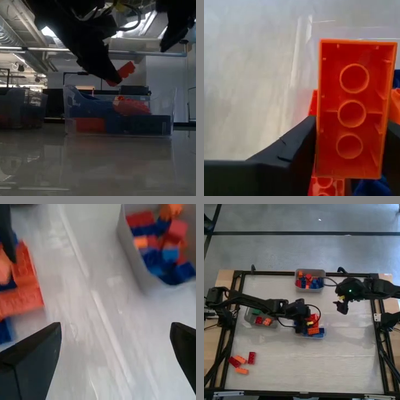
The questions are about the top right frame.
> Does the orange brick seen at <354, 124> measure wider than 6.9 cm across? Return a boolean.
False
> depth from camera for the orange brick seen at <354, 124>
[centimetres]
About 8.5 cm.
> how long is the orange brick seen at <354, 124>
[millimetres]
Somewhere around 63 mm.
